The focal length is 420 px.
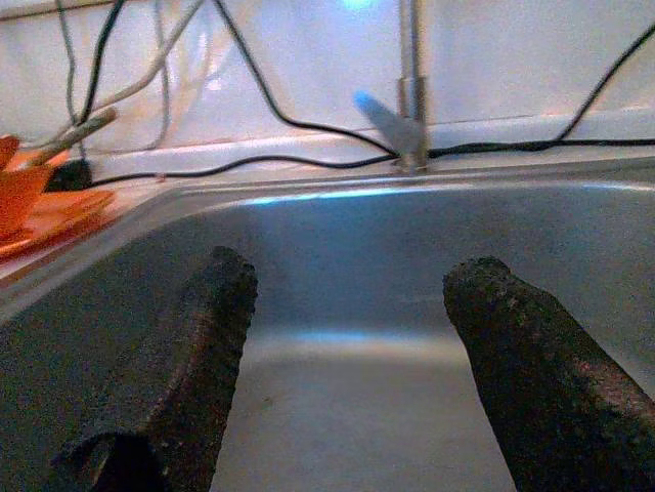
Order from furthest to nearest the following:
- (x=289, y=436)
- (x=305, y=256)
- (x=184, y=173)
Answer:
(x=184, y=173) → (x=305, y=256) → (x=289, y=436)

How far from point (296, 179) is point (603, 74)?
31.4 centimetres

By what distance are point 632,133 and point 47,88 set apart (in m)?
0.643

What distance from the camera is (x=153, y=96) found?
0.470 m

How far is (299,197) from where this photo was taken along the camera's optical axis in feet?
1.285

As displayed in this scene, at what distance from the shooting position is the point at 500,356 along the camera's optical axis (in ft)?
0.265

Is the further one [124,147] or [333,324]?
[124,147]

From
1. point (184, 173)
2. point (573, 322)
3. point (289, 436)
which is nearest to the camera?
point (573, 322)

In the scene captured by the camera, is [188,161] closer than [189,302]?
No

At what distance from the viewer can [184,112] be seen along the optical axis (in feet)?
1.575

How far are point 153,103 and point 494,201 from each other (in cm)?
38.6

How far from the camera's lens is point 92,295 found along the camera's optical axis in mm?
292

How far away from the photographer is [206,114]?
18.86 inches

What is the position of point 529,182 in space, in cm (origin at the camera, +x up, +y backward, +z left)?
(4.8, -34.9, -17.4)

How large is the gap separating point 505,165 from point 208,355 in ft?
1.266

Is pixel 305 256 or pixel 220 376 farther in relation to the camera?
pixel 305 256

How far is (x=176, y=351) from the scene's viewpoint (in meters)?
0.065

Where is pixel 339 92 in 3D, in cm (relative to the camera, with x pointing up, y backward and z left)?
(15.8, -44.4, -1.5)

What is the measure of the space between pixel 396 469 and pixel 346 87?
1.192ft

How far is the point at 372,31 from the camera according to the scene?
41.3 centimetres

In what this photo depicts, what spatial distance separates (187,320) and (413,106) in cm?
35.5

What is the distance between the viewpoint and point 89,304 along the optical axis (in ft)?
0.949

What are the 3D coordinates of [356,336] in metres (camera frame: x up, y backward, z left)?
(-0.100, -0.425, -0.032)
